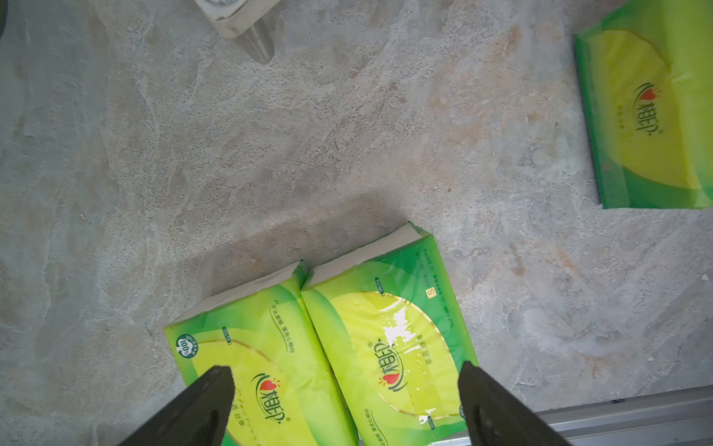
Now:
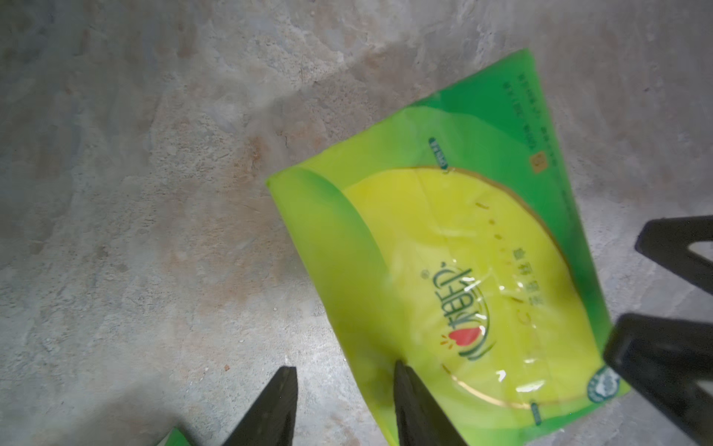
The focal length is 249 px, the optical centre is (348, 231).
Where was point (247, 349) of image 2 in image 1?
[476, 171]
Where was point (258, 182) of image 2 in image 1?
[516, 54]
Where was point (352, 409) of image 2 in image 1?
[533, 235]
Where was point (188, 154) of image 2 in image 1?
[478, 25]
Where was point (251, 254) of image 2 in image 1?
[498, 103]
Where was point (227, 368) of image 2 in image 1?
[459, 182]
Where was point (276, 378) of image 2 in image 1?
on the gripper
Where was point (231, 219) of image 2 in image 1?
[492, 76]
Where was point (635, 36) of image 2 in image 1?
out of view
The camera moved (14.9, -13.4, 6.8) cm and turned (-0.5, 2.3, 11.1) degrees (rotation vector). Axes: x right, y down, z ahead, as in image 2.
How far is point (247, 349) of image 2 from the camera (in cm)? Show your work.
Same point in image 1: (476, 171)
Lens distortion: small, but non-square pixels can throw off triangulation
Estimated depth ≈ 14.7 cm
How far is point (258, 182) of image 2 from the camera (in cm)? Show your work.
Same point in image 1: (516, 54)
Lens distortion: small, but non-square pixels can throw off triangulation
Estimated depth ≈ 13.6 cm
